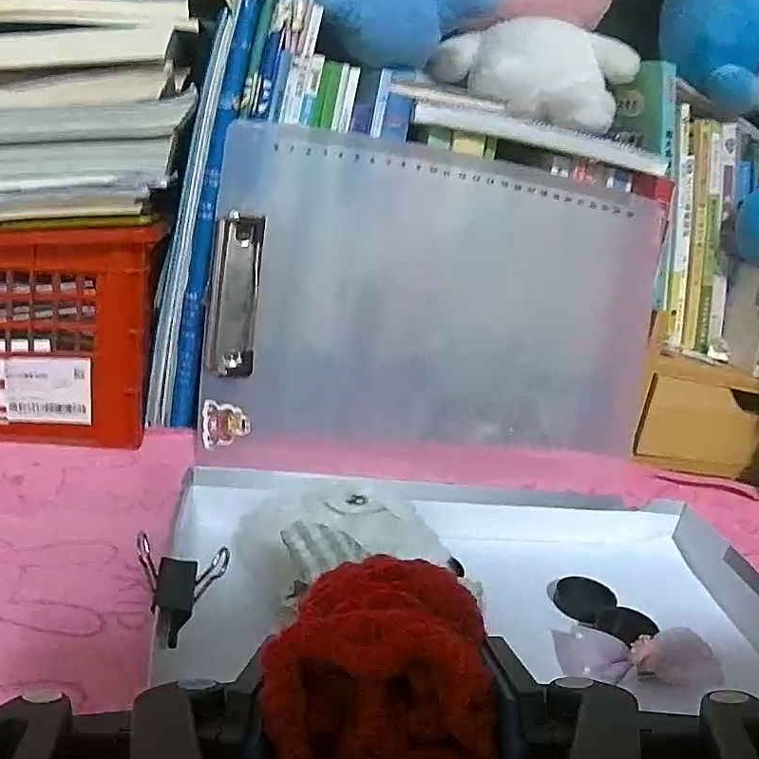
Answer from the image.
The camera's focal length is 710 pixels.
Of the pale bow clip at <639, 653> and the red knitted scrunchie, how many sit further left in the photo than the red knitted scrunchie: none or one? none
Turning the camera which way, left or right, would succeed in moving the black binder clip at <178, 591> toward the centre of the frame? left
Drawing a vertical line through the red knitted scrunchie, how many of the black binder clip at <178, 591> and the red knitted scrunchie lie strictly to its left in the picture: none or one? one
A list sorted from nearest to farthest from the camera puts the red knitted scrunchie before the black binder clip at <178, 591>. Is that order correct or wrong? correct
